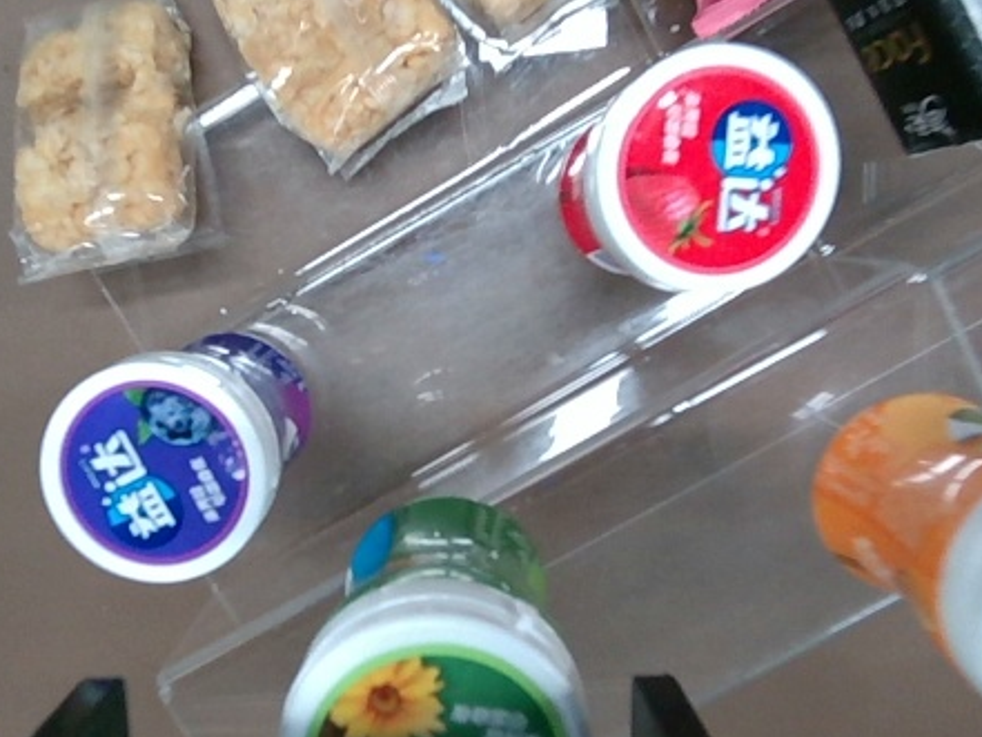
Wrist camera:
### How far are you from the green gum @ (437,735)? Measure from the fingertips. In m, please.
0.013 meters

